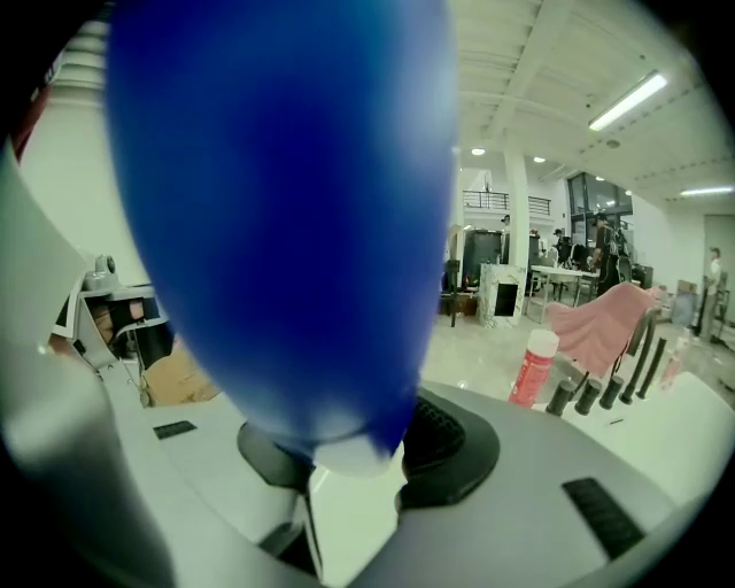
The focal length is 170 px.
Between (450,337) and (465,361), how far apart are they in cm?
46.1

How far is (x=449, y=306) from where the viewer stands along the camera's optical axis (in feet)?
8.343

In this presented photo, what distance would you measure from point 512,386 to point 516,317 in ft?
4.009

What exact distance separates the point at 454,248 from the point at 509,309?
3.954ft

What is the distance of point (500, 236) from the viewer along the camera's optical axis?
7.524ft

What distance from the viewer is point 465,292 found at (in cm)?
256.8

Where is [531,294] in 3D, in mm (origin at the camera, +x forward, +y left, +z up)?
(2247, -2665, -68)

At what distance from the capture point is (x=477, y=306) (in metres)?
2.380

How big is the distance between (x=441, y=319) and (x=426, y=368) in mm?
1142

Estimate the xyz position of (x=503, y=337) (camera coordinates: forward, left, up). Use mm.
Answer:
(1740, -1605, -561)

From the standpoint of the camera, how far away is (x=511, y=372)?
3.830 feet

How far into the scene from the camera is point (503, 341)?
1.644m

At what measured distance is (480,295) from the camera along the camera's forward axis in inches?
88.68

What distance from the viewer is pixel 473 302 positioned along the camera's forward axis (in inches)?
95.11

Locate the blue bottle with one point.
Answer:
(287,207)
